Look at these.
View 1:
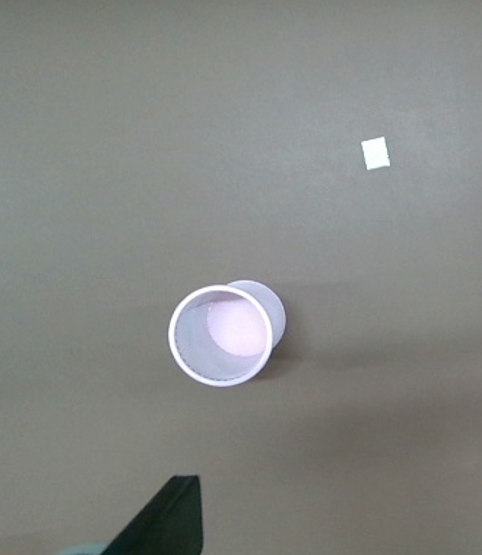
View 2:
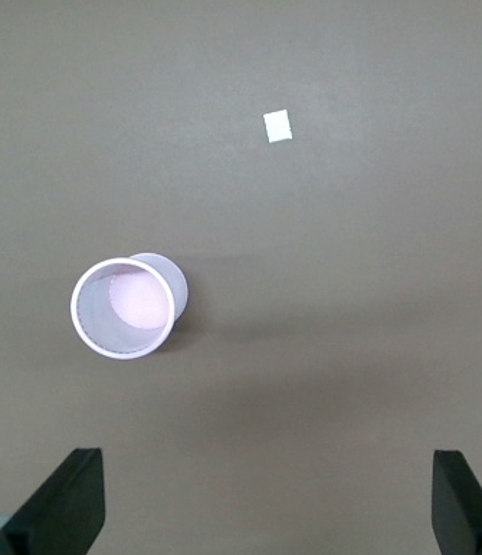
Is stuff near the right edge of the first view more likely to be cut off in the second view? No.
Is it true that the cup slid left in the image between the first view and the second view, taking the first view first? Yes.
